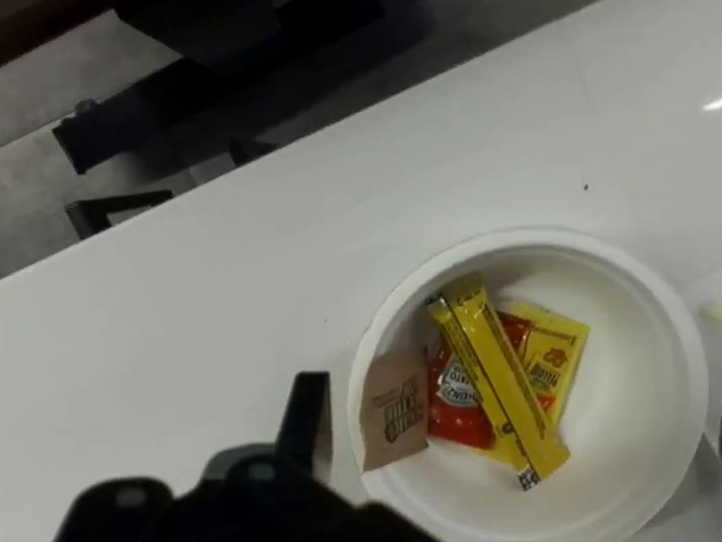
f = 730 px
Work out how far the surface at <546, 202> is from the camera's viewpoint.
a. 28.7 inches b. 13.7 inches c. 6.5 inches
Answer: b
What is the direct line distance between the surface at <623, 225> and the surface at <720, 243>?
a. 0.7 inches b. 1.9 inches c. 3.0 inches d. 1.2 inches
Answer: b
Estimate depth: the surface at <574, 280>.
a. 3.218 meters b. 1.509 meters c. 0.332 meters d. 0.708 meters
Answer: c
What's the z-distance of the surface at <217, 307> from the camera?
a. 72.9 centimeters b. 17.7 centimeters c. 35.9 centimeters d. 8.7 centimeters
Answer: c
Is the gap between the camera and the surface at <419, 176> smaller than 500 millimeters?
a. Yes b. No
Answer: a
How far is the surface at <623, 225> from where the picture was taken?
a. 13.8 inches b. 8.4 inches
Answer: a
